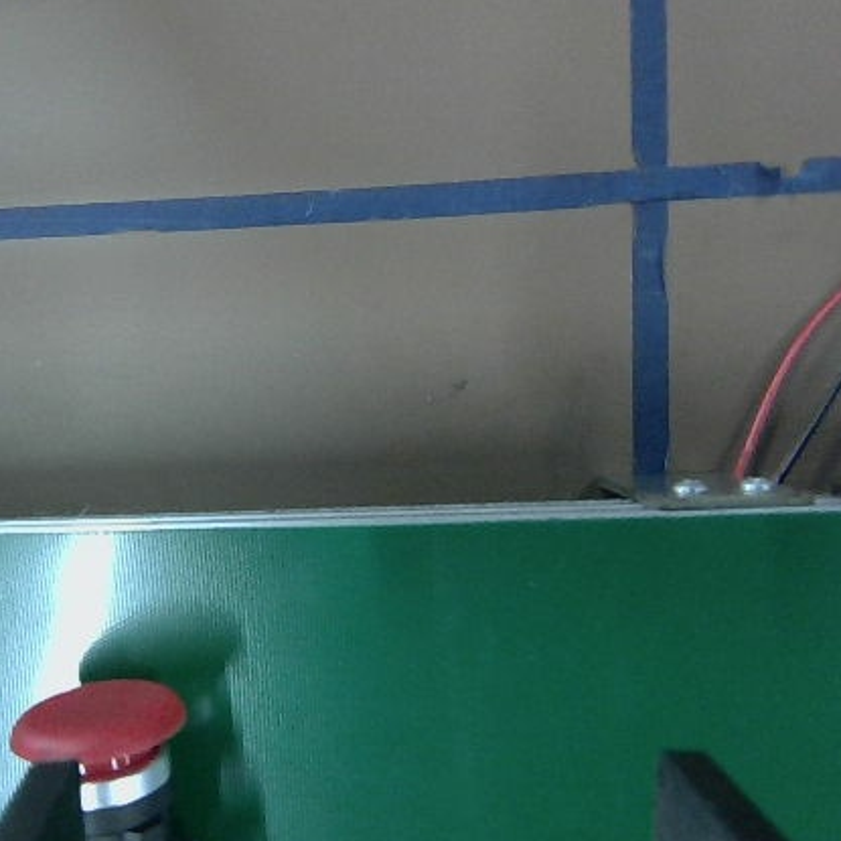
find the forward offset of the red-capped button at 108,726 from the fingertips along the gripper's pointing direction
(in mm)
57 mm
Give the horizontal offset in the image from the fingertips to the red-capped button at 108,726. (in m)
0.055 m left
